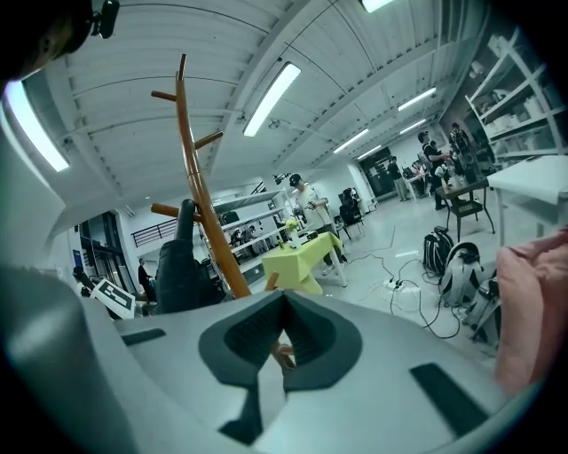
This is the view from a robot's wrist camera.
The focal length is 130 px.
- rack position in the image: 200,195
- camera-to-spot at pixel 390,245 distance: 1.9m
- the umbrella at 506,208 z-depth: not found
- depth separation the spot at pixel 319,133 to the spot at pixel 162,231: 2.2m
